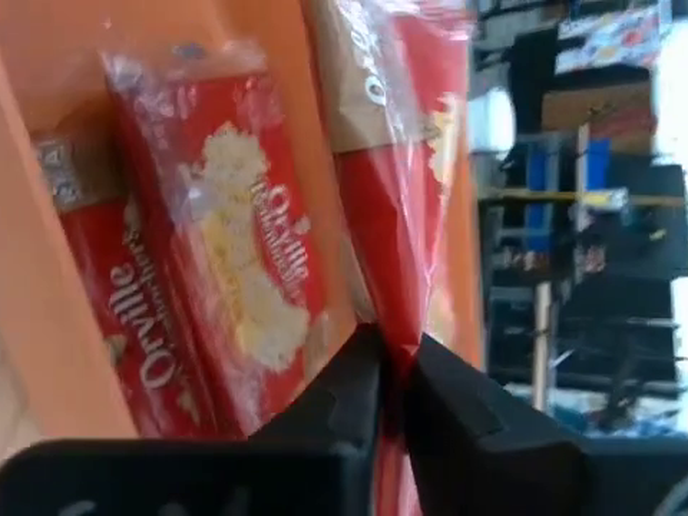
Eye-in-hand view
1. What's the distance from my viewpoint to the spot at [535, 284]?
around 247.7 centimetres
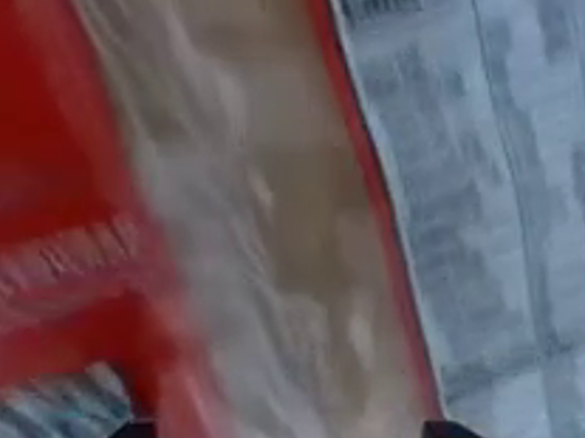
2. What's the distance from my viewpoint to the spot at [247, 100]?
around 10.1 centimetres
